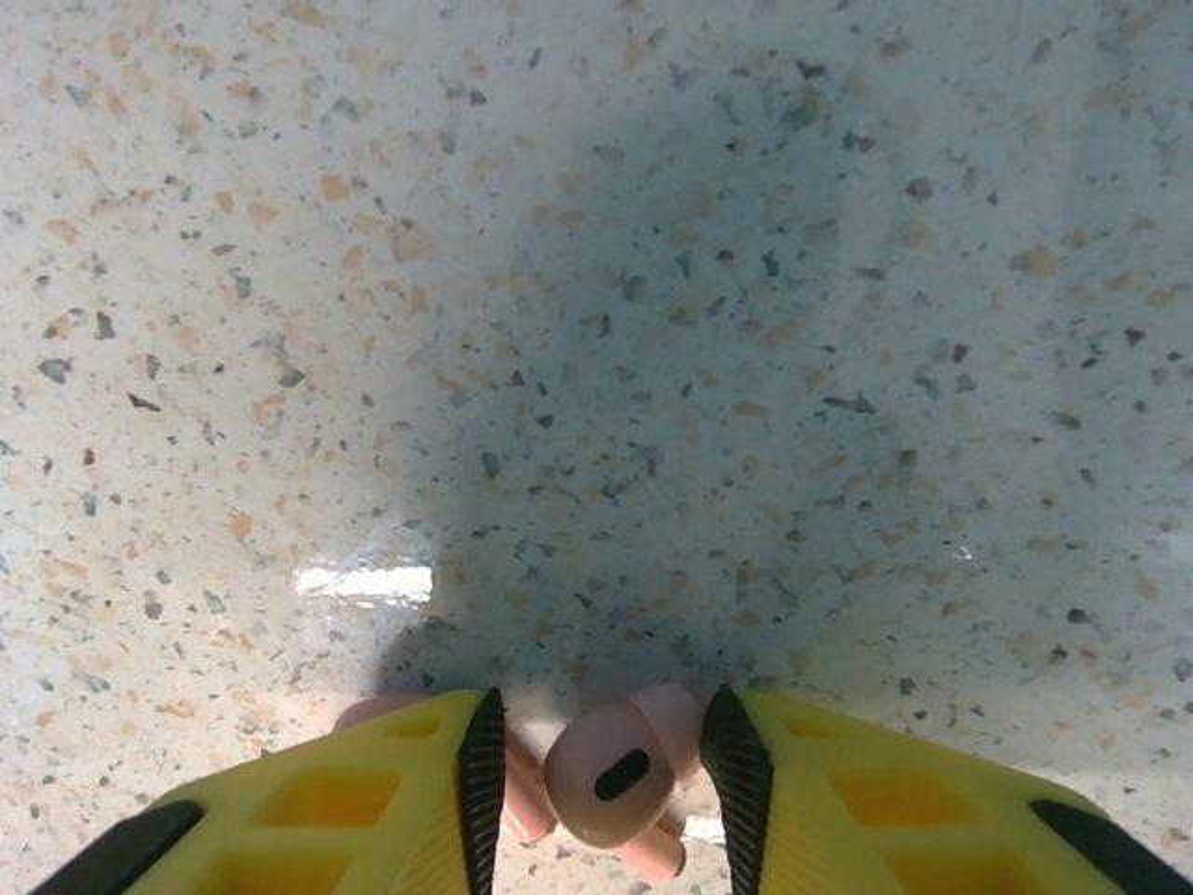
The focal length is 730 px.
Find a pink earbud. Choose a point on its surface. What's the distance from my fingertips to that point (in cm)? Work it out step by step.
Where the fingertips would meet: pixel (610, 726), depth ≈ 9.3 cm
Pink earbud: pixel (616, 769), depth ≈ 8.6 cm
Forward = object depth − fingertip depth = 8.6 − 9.3 = -0.7 cm
Right of the fingertips ≈ 0.1 cm
Down from the fingertips ≈ 0.3 cm
Straight-line distance = √(forward² + right² + down²) = √((-0.7)² + 0.1² + 0.3²) = 0.8 cm
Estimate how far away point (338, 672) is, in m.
0.101
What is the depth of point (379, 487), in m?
0.091
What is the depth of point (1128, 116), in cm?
6.8
